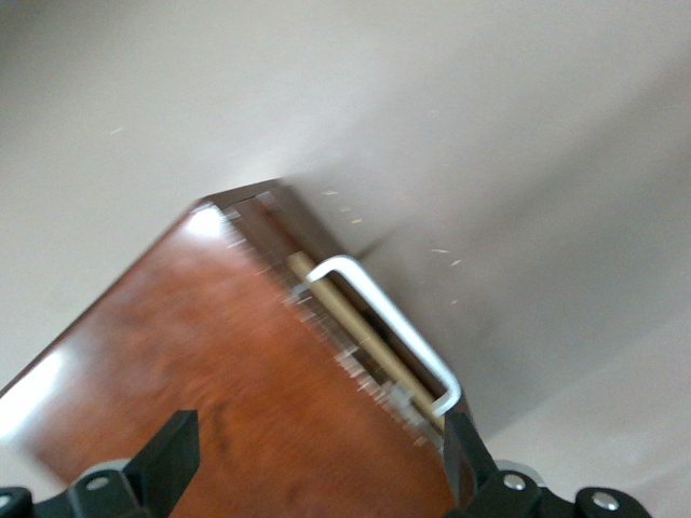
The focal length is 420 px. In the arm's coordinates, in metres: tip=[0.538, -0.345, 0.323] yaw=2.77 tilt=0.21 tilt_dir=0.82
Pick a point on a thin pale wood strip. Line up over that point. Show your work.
Thin pale wood strip: at (356, 329)
Where the gripper would land: (352, 280)
Error right in the image ≈ 0.004 m
Error up in the image ≈ -0.039 m
Image right, in the arm's axes = (cos(yaw), sin(yaw)) = (cos(2.77), sin(2.77)) = (-0.932, 0.363)
Image up, in the arm's axes = (-sin(yaw), cos(yaw)) = (-0.363, -0.932)
Move = error right × image right + error up × image up = 0.004 × (-0.932, 0.363) + (-0.039) × (-0.363, -0.932) = (0.010, 0.038) m
Goal = tip + move = (0.538, -0.345) + (0.010, 0.038) = (0.548, -0.307) m
Distance to move = √(0.010² + 0.038²) = 0.039 m
Lined up before the move (within 0.02 m)? 0.039 ≥ 0.02, so no
